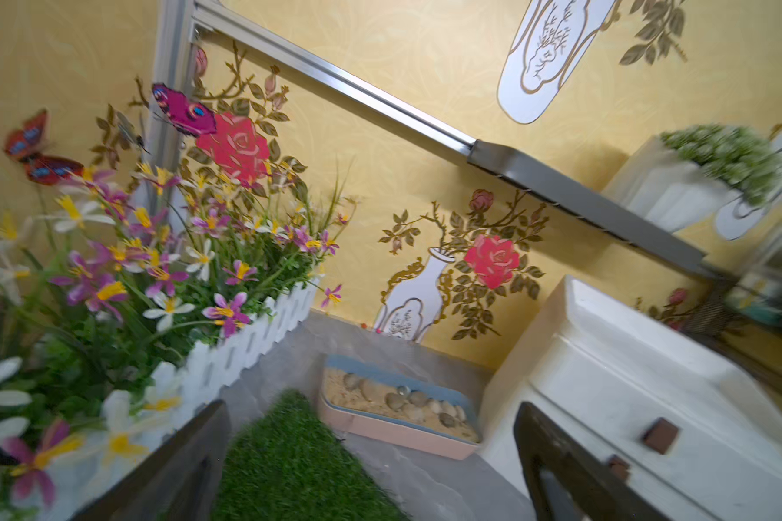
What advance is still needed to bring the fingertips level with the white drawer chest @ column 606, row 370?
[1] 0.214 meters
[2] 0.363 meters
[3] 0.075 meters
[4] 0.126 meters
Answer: [1] 0.214 meters
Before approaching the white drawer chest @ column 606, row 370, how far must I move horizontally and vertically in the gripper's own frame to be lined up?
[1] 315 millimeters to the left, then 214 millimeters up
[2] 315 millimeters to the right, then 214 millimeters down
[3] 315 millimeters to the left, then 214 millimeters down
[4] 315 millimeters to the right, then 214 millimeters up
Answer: [2] 315 millimeters to the right, then 214 millimeters down
